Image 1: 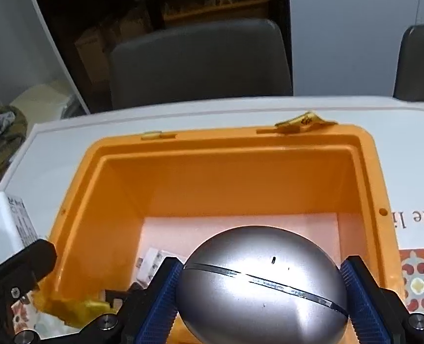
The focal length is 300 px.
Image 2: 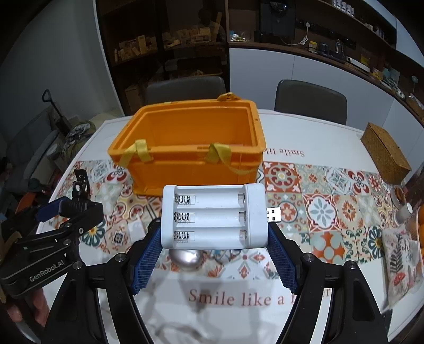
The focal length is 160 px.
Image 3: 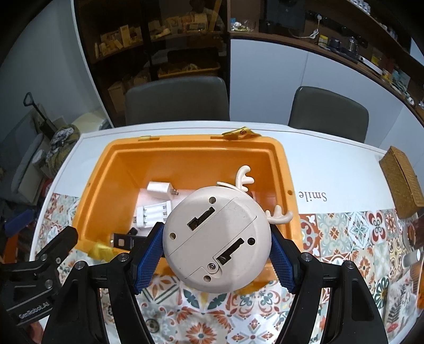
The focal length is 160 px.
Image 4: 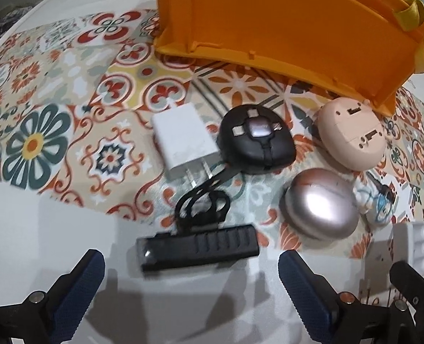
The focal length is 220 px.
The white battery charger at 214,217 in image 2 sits 11.3 cm from the camera.
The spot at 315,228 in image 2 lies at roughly 29.6 cm from the camera.
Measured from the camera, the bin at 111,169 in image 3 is 23.8 cm away.
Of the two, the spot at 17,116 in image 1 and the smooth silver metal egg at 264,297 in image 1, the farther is the spot at 17,116 in image 1.
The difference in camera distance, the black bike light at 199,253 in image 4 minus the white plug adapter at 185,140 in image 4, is -3.0 cm.
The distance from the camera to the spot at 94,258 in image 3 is 14.0 cm.
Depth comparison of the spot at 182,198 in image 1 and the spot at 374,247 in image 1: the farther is the spot at 182,198 in image 1.
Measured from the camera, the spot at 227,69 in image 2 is 81.5 cm away.
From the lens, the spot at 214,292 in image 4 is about 13.3 cm away.
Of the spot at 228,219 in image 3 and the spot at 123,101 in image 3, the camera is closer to the spot at 228,219 in image 3.
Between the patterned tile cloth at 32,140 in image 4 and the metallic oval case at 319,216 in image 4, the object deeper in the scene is the patterned tile cloth.
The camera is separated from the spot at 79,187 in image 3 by 36.9 cm.
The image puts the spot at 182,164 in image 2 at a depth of 27.2 cm.
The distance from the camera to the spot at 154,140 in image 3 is 23.8 cm.
